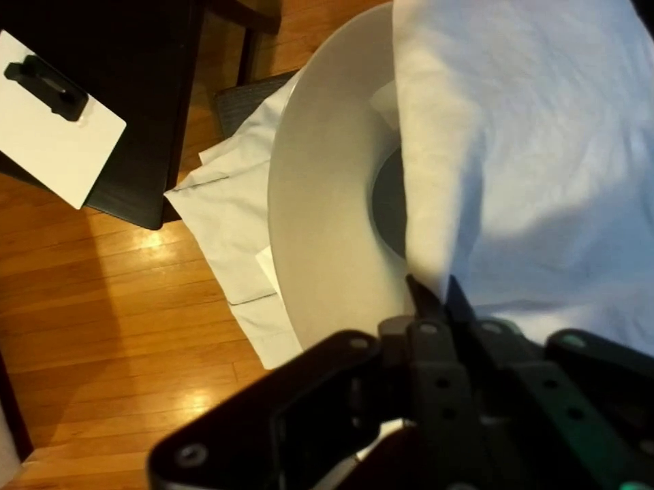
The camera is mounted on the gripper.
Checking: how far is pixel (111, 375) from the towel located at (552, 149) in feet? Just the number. 5.5
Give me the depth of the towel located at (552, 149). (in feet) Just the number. 0.6
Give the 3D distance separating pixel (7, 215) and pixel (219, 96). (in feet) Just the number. 4.3
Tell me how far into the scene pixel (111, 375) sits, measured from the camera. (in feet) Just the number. 5.3
